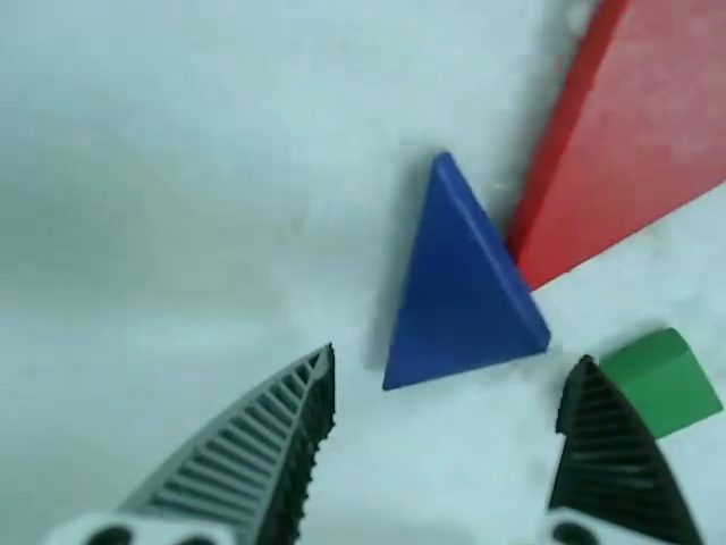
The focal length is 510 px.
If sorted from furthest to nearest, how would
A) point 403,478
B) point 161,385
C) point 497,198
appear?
point 403,478, point 161,385, point 497,198

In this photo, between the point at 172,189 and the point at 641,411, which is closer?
the point at 172,189

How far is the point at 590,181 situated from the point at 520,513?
0.141 meters

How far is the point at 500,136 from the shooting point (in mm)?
106

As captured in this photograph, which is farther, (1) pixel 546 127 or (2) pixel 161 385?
(2) pixel 161 385

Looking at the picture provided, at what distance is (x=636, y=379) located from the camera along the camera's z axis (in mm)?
138

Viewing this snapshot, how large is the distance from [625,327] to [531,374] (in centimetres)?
2.8

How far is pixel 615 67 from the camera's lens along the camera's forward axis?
89mm

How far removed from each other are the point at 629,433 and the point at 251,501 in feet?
0.225

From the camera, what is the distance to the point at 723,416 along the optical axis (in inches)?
6.58

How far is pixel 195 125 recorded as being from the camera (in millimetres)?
101

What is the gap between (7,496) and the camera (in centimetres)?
16.5

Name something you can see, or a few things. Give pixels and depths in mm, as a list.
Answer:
- red triangle (635, 126): 96 mm
- dark blue triangle (459, 290): 111 mm
- green square (664, 380): 139 mm

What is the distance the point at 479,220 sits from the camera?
4.03 inches

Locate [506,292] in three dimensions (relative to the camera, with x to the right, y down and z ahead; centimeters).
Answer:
(3.0, 0.4, 10.7)

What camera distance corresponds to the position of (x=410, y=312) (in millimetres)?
119

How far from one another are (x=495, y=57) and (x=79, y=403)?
136mm

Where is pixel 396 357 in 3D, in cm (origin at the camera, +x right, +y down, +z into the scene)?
(0.8, 2.1, 12.9)
